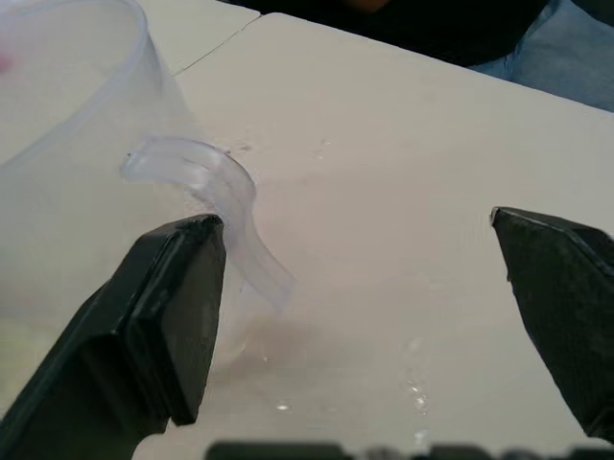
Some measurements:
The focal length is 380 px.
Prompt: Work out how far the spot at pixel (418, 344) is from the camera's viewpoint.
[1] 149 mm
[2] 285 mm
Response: 1

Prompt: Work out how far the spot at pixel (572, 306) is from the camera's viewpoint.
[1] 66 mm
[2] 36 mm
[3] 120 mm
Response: 1

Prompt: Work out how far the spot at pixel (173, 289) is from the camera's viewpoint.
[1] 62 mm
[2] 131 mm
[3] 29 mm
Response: 1

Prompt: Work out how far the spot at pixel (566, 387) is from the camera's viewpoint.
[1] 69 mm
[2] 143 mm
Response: 1

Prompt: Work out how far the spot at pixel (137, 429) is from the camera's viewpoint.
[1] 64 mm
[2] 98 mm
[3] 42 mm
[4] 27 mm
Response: 1

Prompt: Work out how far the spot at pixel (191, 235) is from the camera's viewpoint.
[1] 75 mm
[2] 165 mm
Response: 1

